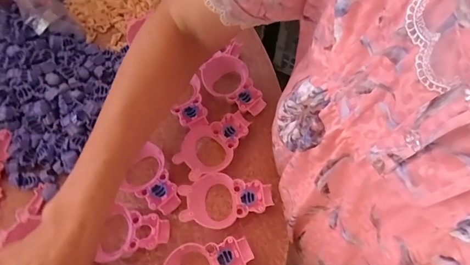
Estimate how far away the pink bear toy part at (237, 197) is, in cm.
36.9
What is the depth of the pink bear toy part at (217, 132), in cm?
39.5
